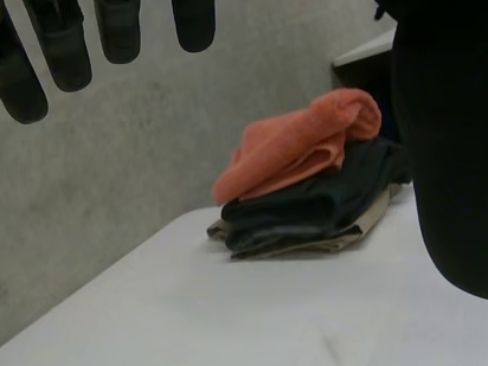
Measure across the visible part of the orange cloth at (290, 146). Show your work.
Actual size ≈ 22.2 cm
Endpoints: (221, 175), (379, 111)
Apparent size = sqrt((379 - 221)^2 + (175 - 111)^2) = 170 px
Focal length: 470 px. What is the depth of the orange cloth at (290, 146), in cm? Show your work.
Distance = focal length * actual size / apparent size = 470 * 22.2 / 170 = 61.4 cm
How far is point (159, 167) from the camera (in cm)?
97.9
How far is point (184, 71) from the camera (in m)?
1.060
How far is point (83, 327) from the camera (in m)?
0.641
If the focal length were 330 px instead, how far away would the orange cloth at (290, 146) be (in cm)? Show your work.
Distance = focal length * actual size / apparent size = 330 * 22.2 / 170 = 43.1 cm
